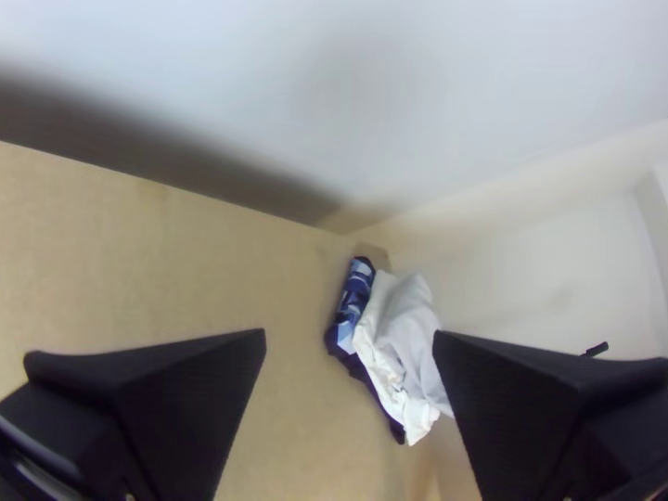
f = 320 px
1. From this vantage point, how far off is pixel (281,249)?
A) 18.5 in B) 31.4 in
A) 18.5 in
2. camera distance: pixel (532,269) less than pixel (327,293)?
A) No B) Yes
A) No
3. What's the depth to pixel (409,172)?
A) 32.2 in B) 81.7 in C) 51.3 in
A) 32.2 in
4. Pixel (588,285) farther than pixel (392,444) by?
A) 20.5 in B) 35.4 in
B) 35.4 in
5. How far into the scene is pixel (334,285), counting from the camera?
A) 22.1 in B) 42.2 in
A) 22.1 in
